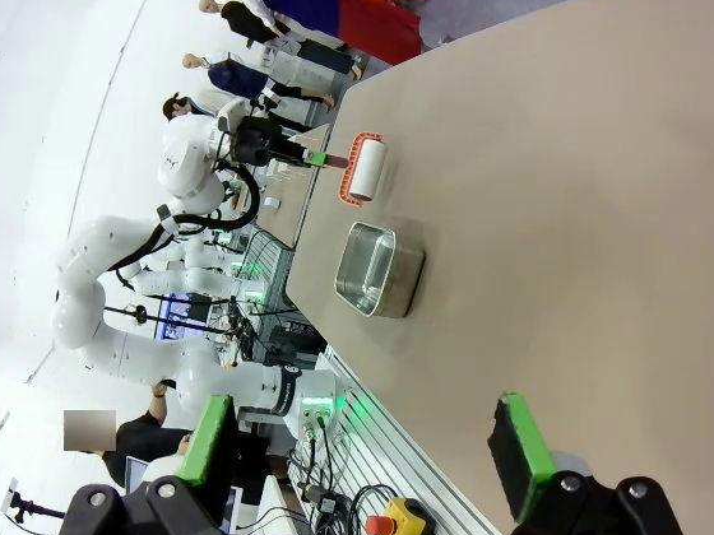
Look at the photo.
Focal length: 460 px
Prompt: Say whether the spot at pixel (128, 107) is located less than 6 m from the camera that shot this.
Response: yes

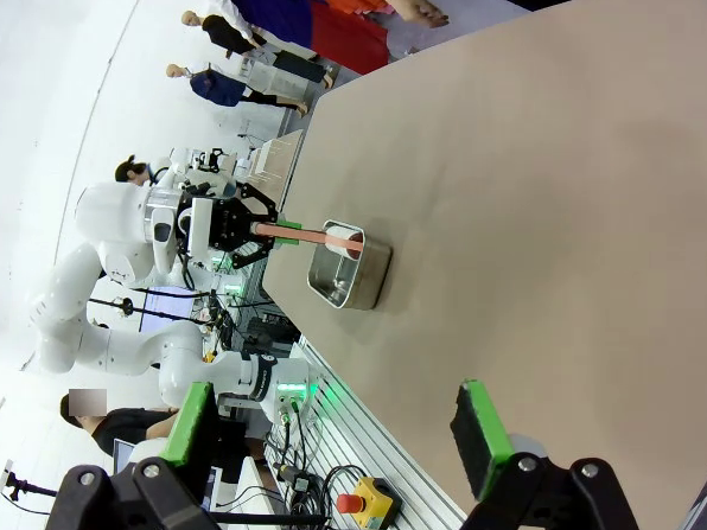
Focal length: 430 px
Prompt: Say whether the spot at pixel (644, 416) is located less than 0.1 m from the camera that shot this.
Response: no

